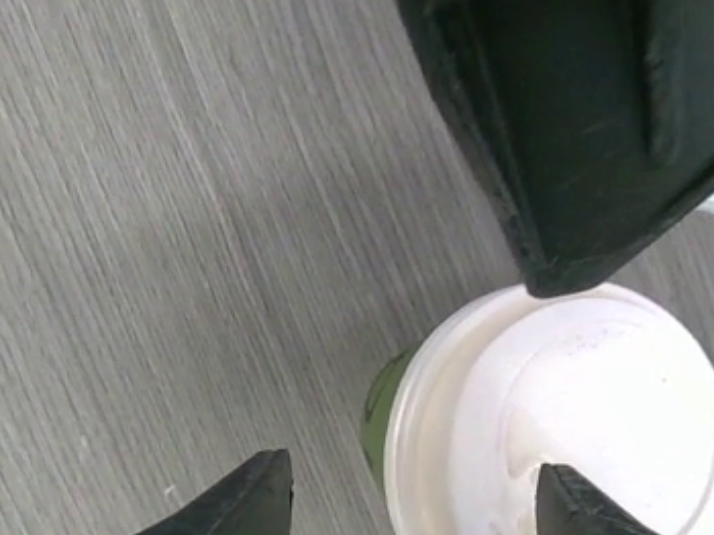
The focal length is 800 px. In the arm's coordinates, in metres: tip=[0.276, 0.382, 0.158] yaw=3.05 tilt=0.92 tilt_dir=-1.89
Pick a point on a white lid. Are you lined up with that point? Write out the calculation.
White lid: at (596, 384)
Spot straight below the gripper: (377, 468)
Offset right in the picture ~ 0.050 m
Offset up in the picture ~ 0.019 m
Picture right, in the arm's axes = (cos(yaw), sin(yaw)) = (cos(3.05), sin(3.05)) = (-0.996, 0.091)
Picture up, in the arm's axes = (-sin(yaw), cos(yaw)) = (-0.091, -0.996)
Move = offset right * picture right + offset up * picture up = 0.050 * (-0.996, 0.091) + 0.019 * (-0.091, -0.996) = (-0.052, -0.014) m
New position = tip + move = (0.276, 0.382) + (-0.052, -0.014) = (0.224, 0.368) m
Length of the move = sqrt((-0.052)**2 + (-0.014)**2) = 0.054 m
Lined up (within 0.02 m)? 0.054 >= 0.02, so no
